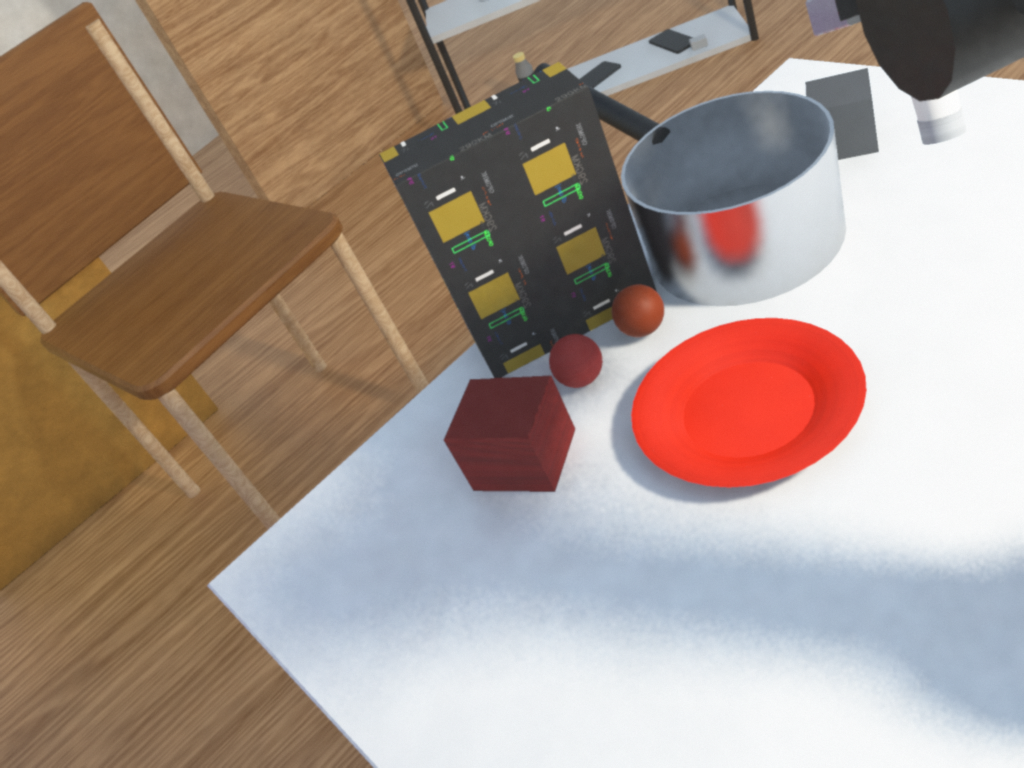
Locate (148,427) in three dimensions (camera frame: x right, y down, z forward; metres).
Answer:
(-0.776, 0.093, 2.071)

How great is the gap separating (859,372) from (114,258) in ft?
9.002

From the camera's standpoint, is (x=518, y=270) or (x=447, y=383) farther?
(x=447, y=383)

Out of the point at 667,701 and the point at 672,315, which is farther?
the point at 672,315

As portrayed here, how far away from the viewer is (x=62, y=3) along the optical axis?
293.5 cm

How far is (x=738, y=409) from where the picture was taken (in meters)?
0.698

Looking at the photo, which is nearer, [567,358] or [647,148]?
[567,358]

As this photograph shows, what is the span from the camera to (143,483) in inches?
81.54

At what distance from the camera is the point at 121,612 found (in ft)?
5.917

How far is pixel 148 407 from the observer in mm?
2057

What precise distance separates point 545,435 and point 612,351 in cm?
13.3

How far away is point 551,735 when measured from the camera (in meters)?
0.572

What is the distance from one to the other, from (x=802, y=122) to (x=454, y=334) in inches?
51.37

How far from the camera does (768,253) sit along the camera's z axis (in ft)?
2.447

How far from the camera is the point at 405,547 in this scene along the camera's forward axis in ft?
2.371

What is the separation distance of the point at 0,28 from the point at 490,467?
9.209 feet

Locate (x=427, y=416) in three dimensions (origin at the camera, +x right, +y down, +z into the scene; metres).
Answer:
(-0.072, 0.028, 0.823)

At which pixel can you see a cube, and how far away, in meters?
(848, 111), 0.840 meters

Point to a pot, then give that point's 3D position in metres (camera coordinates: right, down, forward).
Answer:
[730,172], at (0.199, -0.192, 0.882)
